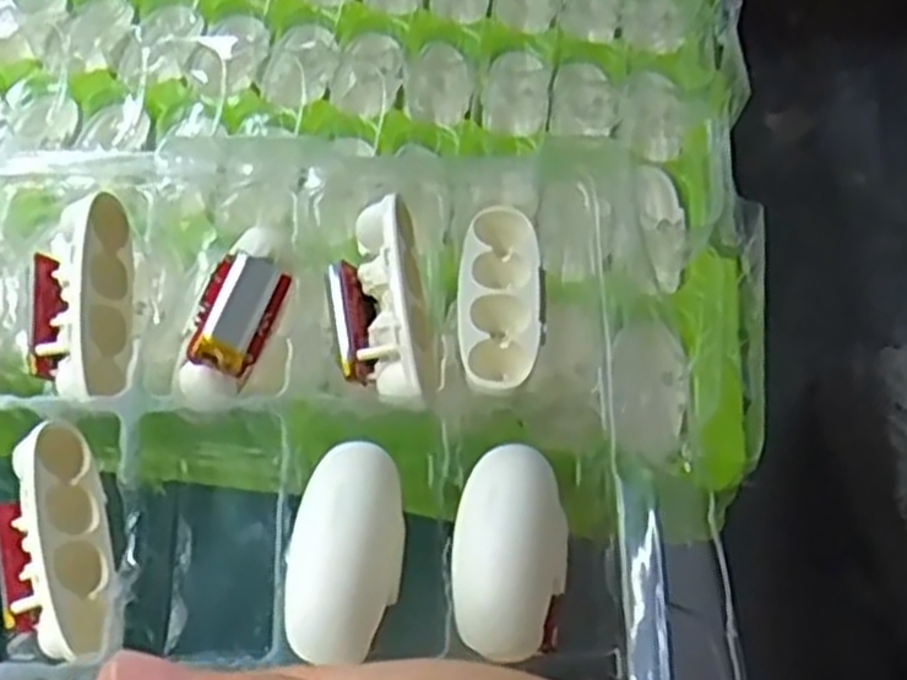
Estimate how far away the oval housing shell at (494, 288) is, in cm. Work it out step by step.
Edges: (500, 204), (499, 392)
Physical size ≈ 5.5 cm
Size in the image = √((500 - 499)² + (392 - 204)²) = 188 px
Focal length ≈ 960 px
Depth = focal length × physical size / size in the image = 960 × 5.5 / 188 = 28.1 cm
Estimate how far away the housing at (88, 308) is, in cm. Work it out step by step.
Edges: (92, 194), (84, 400)
Physical size ≈ 6.0 cm
Size in the image = √((92 - 84)² + (400 - 194)²) = 206 px
Depth = focal length × physical size / size in the image = 960 × 6.0 / 206 = 28.0 cm
